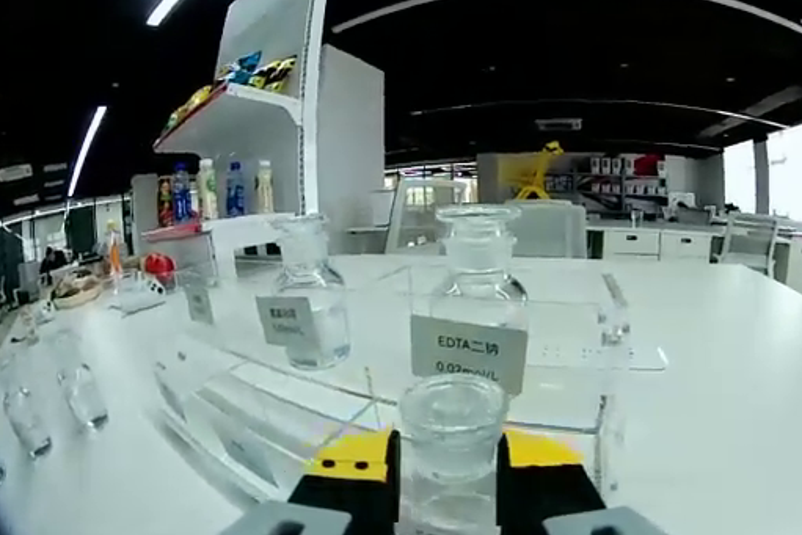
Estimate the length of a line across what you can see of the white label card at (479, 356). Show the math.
Physical span ≈ 4.9 cm
Endpoints: (412, 347), (524, 363)
Span in pixels = √((524 - 412)² + (363 - 347)²) = 113 px
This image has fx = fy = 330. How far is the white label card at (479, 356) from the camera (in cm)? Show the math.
Depth = focal length × physical span / span in pixels = 330 × 4.9 / 113 = 14.3 cm
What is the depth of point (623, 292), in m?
0.54
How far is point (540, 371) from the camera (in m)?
0.13
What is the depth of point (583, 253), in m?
0.92
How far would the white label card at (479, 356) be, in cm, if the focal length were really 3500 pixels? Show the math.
Depth = focal length × physical span / span in pixels = 3500 × 4.9 / 113 = 151.8 cm
